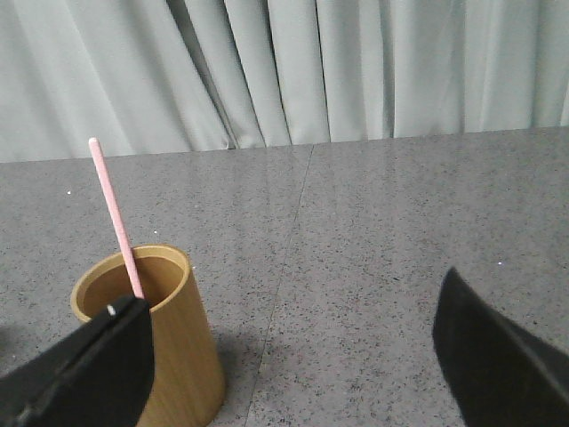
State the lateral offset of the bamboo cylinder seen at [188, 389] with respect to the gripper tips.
left: 70 mm
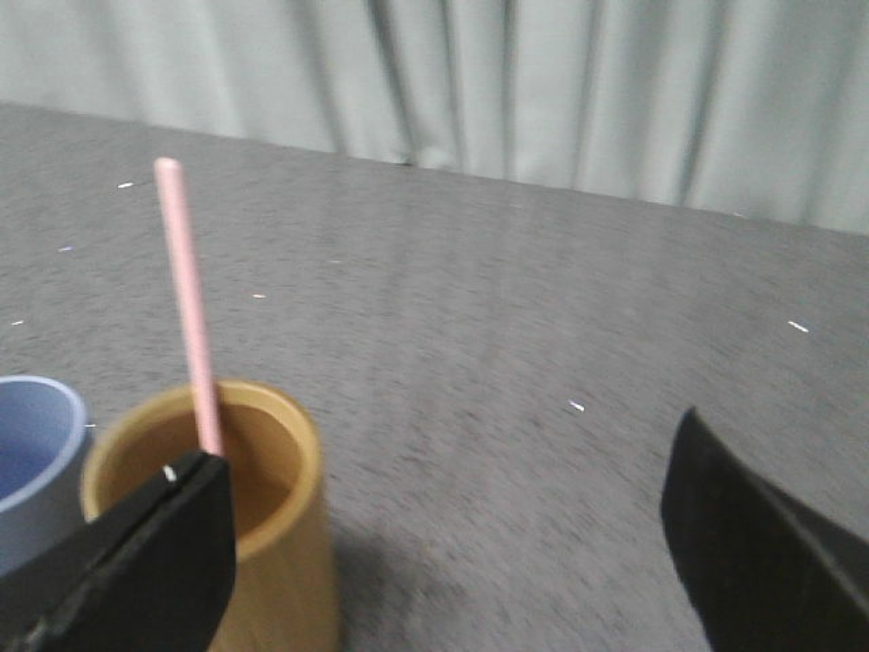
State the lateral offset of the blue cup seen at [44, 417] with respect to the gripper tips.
left: 183 mm
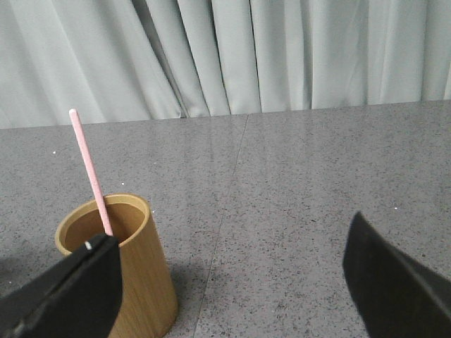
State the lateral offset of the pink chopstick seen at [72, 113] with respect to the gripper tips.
left: 122 mm
